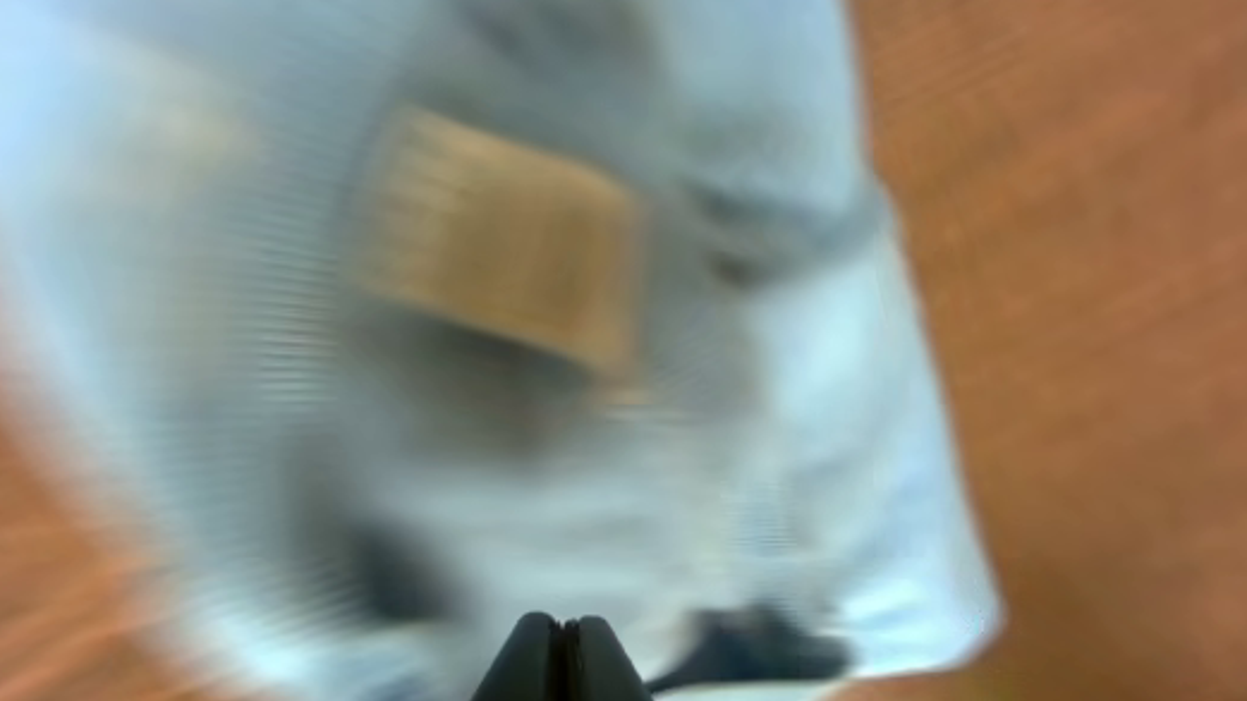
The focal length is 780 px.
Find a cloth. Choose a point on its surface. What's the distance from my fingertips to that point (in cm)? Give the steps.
Where the fingertips would meet: pixel (559, 657), depth ≈ 9.5 cm
Cloth: pixel (166, 89), depth ≈ 15.1 cm
Ahead = object depth − fingertip depth = 15.1 − 9.5 = 5.6 cm
Right of the fingertips ≈ -7.7 cm
Down from the fingertips ≈ -9.0 cm
Distance = √(ahead² + right² + down²) = √(5.6² + (-7.7)² + (-9.0)²) = 13.1 cm
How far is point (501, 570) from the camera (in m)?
0.191
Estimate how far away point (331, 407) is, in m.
0.175
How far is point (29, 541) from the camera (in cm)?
18.4
